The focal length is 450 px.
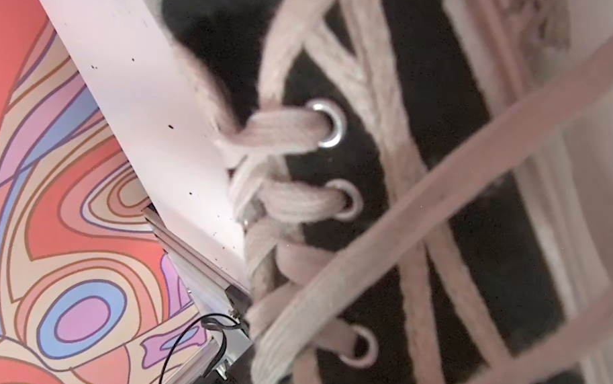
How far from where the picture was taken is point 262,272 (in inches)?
3.55

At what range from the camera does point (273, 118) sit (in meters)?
0.082

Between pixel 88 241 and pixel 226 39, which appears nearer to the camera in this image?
pixel 226 39

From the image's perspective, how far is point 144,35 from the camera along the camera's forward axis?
349 mm

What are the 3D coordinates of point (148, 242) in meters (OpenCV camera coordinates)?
(-0.227, 0.069, 0.667)

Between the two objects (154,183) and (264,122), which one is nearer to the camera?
(264,122)

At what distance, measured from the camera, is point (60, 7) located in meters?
0.470

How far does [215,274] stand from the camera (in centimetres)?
56.5

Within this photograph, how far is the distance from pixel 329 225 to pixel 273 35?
1.27 inches

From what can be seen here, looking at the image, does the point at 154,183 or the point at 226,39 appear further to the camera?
the point at 154,183

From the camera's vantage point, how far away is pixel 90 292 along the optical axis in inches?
25.15

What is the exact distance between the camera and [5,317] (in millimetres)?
581

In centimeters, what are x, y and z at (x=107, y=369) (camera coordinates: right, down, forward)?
(-29.7, 25.0, 69.2)

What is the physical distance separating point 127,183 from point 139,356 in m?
0.268

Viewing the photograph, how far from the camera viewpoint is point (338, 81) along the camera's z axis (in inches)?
2.96

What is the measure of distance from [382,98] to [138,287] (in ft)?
2.213

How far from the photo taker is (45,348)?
625 mm

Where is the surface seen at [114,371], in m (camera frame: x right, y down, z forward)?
(-0.290, 0.256, 0.699)

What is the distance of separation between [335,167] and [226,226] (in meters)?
0.378

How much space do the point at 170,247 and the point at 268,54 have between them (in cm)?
59.6

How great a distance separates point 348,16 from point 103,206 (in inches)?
24.03
